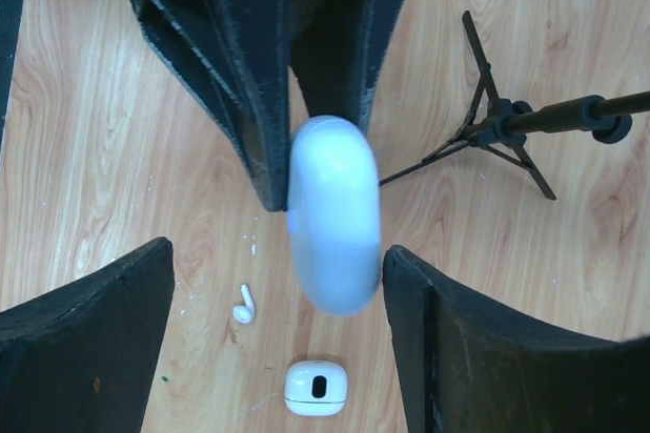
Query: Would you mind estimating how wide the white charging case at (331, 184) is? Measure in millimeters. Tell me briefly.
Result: Best guess: 30 mm.
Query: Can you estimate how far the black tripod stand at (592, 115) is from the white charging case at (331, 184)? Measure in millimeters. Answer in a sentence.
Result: It's about 205 mm.
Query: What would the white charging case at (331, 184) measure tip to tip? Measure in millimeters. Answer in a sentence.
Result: I'd guess 63 mm.
